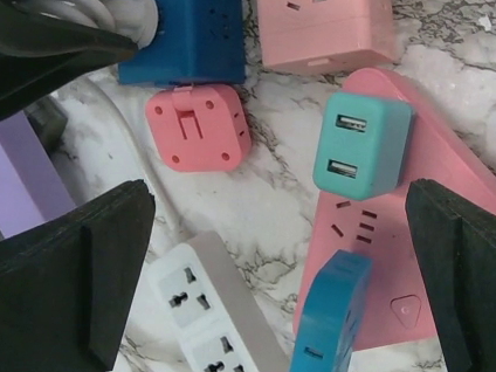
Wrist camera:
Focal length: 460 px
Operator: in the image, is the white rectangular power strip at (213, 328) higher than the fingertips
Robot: No.
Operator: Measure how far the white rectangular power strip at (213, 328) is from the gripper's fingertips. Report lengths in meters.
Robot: Distance from the claw tips to the white rectangular power strip at (213, 328) is estimated at 0.186 m.
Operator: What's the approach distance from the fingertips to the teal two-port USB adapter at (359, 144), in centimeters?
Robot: The approach depth from the fingertips to the teal two-port USB adapter at (359, 144) is about 2.8 cm.
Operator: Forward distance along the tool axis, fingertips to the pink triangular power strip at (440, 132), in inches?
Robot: Depth-wise, along the approach, the pink triangular power strip at (440, 132) lies in front of the fingers by 2.0 in.
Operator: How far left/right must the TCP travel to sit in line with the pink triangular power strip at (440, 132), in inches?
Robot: With respect to the gripper tips, the lateral displacement of the pink triangular power strip at (440, 132) is 2.8 in to the right.
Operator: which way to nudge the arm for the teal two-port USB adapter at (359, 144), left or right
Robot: In the photo, the teal two-port USB adapter at (359, 144) is found to the right of the gripper.
